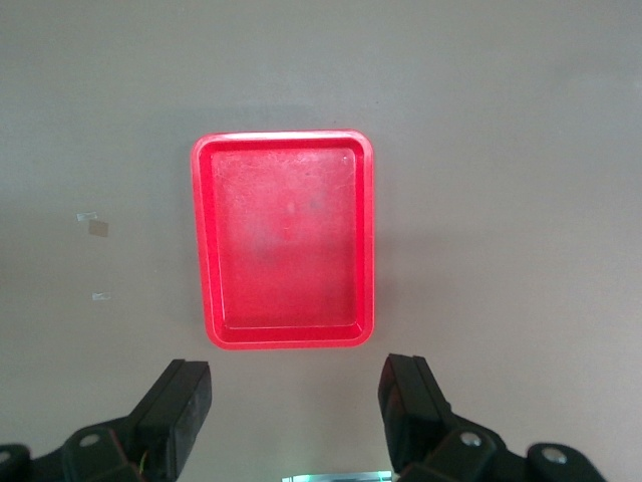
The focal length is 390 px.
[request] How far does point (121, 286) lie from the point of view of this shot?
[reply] About 0.625 metres
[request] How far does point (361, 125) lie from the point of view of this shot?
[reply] About 0.577 metres
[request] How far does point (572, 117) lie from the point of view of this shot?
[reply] About 0.575 metres
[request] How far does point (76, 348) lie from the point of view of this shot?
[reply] About 0.645 metres
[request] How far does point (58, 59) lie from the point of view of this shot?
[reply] About 0.558 metres
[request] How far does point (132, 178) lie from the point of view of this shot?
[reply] About 0.592 metres
